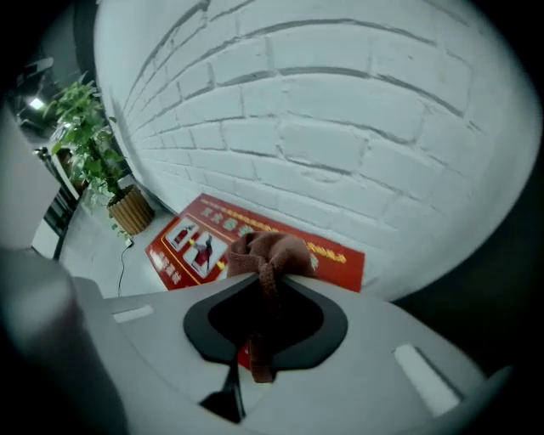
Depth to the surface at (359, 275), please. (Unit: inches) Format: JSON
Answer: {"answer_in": 5.1}
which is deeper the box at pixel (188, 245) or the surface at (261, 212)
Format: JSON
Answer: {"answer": "surface at (261, 212)"}
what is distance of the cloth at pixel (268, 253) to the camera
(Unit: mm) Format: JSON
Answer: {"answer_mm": 113}
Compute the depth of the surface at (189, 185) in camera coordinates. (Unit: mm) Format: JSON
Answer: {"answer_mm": 440}
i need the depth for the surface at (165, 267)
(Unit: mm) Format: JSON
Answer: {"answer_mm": 164}
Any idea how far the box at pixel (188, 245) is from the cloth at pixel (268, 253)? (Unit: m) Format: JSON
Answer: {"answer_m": 0.157}
